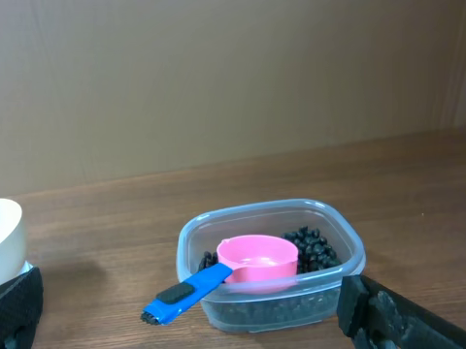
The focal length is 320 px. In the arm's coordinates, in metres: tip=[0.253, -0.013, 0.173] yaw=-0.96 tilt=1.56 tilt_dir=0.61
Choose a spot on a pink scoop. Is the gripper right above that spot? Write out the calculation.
Pink scoop: pixel (260, 256)
Where the gripper would land: below the image
Gap right in the image ≈ 0.043 m
Gap up in the image ≈ 0.179 m
Image right, in the arm's axes = (cos(yaw), sin(yaw)) = (cos(-0.96), sin(-0.96)) = (0.574, -0.819)
Image up, in the arm's axes = (-sin(yaw), cos(yaw)) = (0.819, 0.574)
Move = gap right · image right + gap up · image up = 0.043 · (0.574, -0.819) + 0.179 · (0.819, 0.574) = (0.171, 0.068) m
New position = tip + move = (0.253, -0.013) + (0.171, 0.068) = (0.424, 0.055) m
Length of the move = √(0.171² + 0.068²) = 0.184 m
Lined up (within 0.02 m)? 0.184 ≥ 0.02, so no
